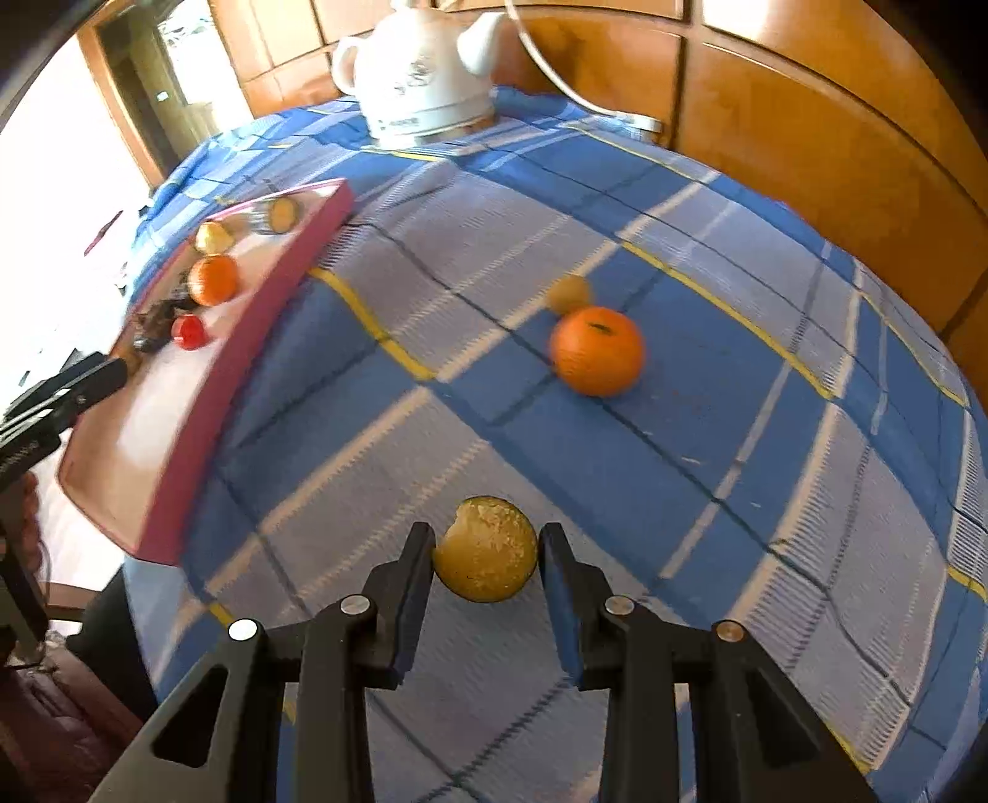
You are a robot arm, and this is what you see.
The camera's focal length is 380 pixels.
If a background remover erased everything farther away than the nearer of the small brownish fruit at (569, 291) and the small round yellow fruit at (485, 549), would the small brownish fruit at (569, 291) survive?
no

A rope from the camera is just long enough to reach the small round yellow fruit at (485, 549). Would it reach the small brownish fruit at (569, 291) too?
no

